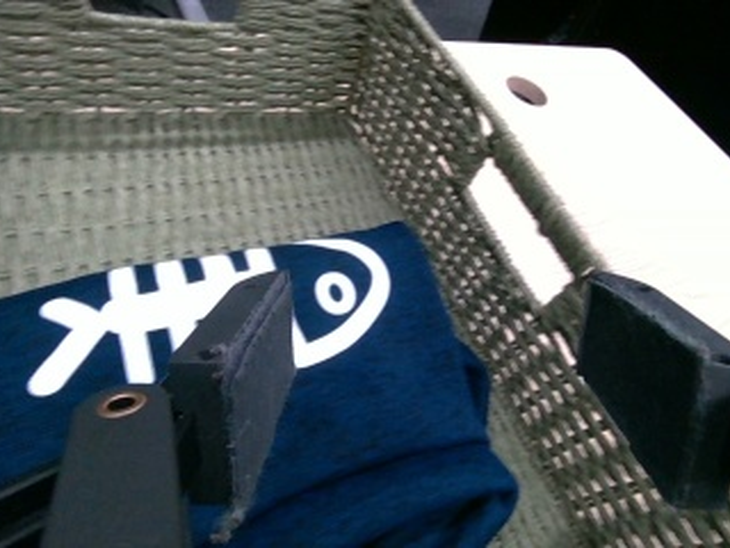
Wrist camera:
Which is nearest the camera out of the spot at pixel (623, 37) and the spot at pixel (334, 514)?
The spot at pixel (334, 514)
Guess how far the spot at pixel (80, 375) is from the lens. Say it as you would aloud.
Seven inches
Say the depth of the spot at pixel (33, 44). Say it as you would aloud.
Eleven inches
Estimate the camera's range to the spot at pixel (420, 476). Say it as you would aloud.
Eight inches
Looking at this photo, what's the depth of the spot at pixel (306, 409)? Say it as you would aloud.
Eight inches
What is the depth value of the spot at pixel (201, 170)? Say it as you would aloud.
Thirteen inches
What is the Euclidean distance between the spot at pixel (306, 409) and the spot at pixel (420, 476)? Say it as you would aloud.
Two inches
